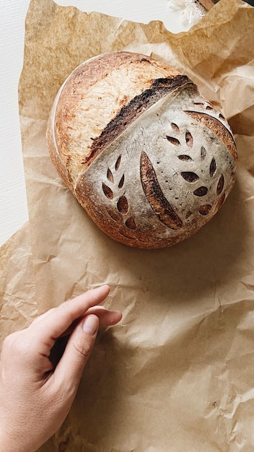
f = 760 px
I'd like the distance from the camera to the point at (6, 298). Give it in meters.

around 0.805 m

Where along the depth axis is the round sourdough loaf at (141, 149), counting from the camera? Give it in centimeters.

around 72.6 cm

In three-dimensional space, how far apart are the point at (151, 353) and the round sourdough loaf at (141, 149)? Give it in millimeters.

around 223 mm

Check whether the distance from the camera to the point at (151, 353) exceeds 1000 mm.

no

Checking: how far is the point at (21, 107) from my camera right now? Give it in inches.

around 32.0 in

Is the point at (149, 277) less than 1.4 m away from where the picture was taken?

yes

